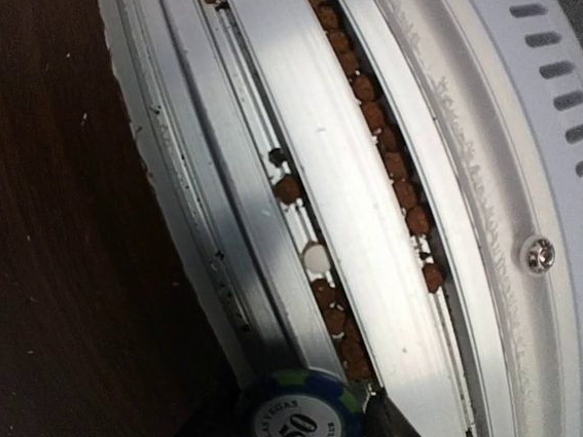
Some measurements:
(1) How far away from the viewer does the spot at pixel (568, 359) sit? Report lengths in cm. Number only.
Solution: 8.4
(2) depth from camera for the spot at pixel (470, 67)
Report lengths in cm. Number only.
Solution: 8.4
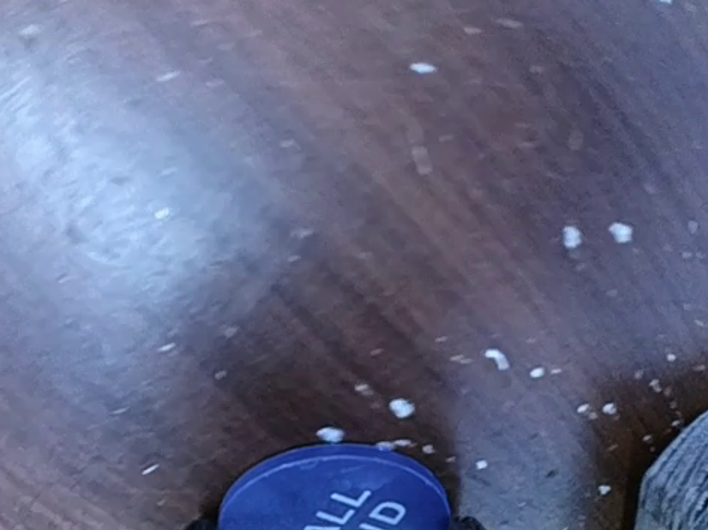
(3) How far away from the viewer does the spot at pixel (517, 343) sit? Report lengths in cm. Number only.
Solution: 8.3
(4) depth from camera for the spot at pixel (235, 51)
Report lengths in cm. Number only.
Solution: 6.6
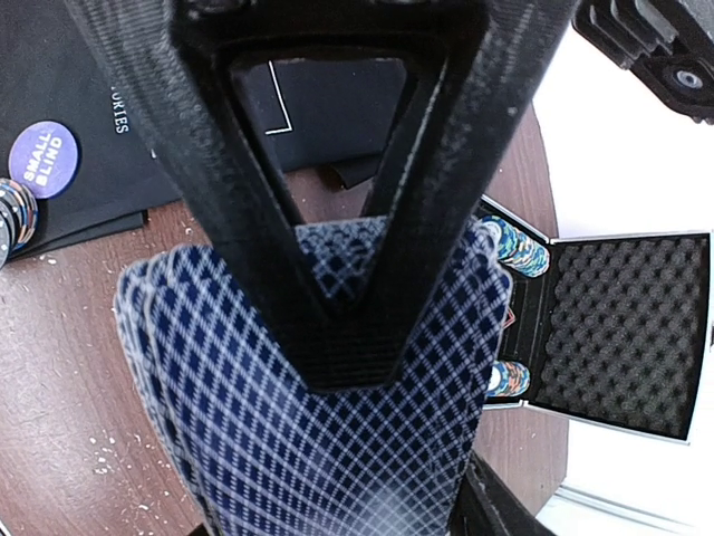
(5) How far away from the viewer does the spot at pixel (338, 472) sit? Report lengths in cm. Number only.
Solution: 6.5
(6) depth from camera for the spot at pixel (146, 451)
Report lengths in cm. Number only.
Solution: 20.3
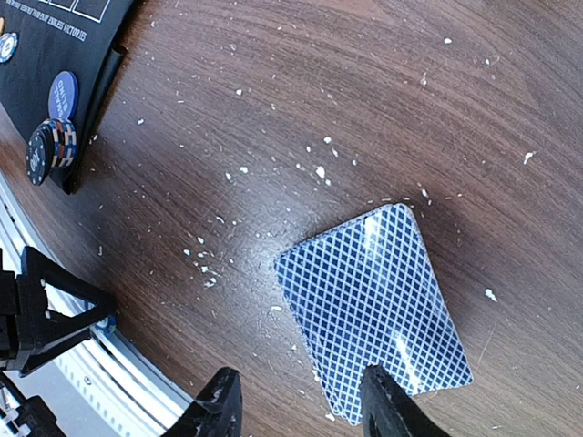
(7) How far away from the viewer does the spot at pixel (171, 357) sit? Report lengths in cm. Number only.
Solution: 19.2
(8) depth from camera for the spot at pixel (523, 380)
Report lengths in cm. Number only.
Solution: 12.3
